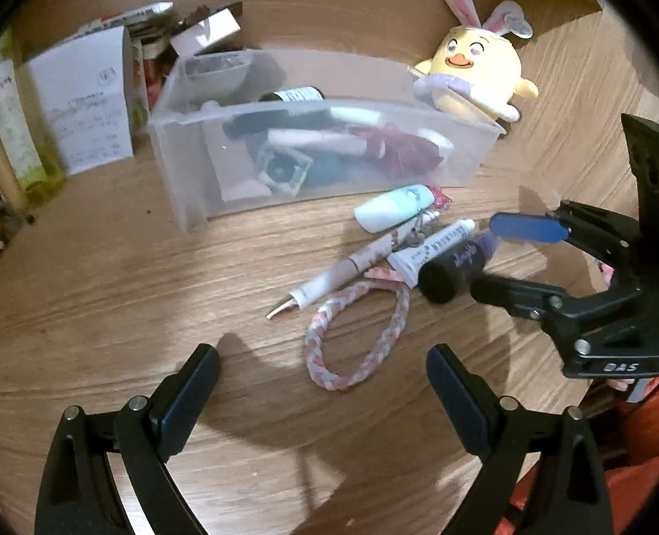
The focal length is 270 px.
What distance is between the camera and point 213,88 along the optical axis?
20.5 cm

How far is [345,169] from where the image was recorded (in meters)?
0.169

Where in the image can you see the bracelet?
(354, 335)

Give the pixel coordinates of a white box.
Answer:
(83, 112)

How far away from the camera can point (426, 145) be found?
0.561 ft

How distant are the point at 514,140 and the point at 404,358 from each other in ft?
1.490

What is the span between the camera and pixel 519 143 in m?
0.347

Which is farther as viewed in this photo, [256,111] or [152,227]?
[152,227]

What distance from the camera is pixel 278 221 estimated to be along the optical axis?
6.68 inches

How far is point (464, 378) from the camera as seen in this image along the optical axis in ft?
0.263

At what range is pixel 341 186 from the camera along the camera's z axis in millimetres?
182

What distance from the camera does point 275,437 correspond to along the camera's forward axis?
0.328 feet

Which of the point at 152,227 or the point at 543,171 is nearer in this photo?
the point at 152,227

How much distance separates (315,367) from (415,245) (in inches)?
3.73

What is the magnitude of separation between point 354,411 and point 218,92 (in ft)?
0.947

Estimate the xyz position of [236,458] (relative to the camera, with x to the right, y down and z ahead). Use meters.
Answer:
(-0.040, 0.083, 0.091)

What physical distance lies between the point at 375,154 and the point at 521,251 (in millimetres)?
161

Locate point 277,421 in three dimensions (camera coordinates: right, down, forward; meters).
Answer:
(-0.023, 0.068, 0.104)

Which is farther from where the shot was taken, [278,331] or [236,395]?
[278,331]
